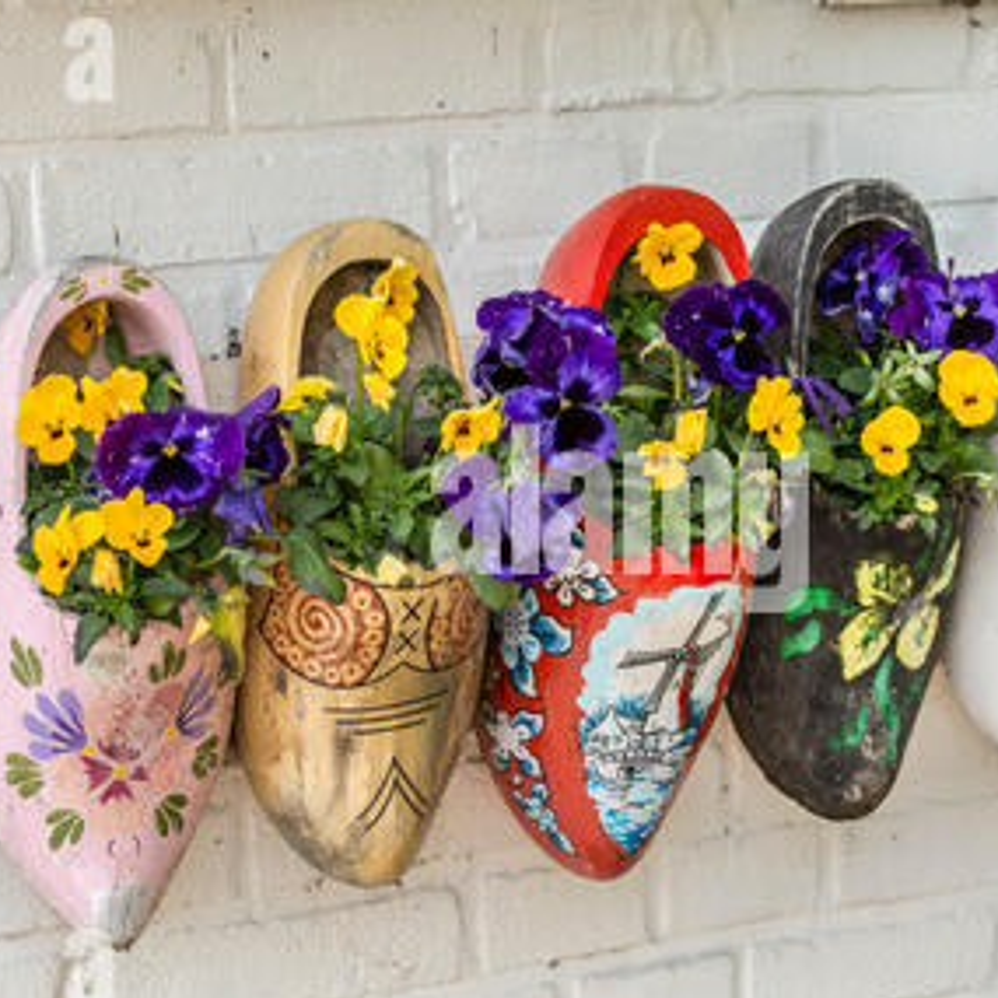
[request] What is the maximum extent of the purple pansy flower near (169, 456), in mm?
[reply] roughly 62 millimeters
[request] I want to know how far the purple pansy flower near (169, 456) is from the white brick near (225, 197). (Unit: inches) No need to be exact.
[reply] roughly 7 inches
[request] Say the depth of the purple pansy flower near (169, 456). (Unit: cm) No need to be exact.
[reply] roughly 129 centimeters
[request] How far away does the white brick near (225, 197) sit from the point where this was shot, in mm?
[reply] roughly 1426 millimeters
